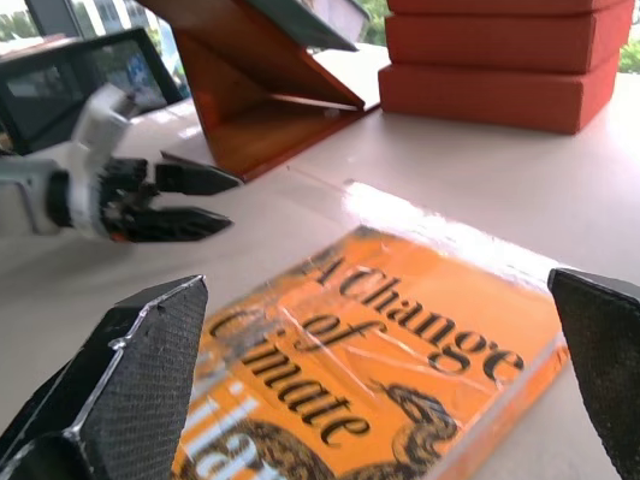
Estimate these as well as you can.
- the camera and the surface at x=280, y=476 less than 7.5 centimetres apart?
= no
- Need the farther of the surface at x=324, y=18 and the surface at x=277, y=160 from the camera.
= surface at x=277, y=160
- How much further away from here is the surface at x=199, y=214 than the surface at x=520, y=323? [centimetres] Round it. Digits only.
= 15
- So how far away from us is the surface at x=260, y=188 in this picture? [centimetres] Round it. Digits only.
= 44
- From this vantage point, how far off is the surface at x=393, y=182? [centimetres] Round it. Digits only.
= 40
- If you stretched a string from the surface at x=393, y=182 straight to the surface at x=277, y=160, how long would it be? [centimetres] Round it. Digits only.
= 13
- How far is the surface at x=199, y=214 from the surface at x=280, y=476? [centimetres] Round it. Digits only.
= 23
